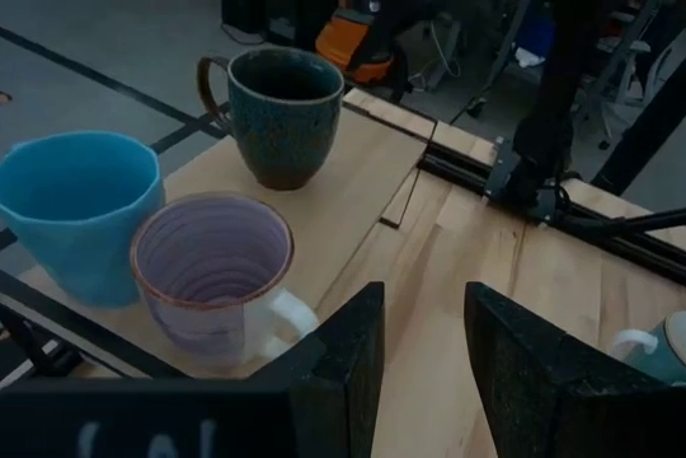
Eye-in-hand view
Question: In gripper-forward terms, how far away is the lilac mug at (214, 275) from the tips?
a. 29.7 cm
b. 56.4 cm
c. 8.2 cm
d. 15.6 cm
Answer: d

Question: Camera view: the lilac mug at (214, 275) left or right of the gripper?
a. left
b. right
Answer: a

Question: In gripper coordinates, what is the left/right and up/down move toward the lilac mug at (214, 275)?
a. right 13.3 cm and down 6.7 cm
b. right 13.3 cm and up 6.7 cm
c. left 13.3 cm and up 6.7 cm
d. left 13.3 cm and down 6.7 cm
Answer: d

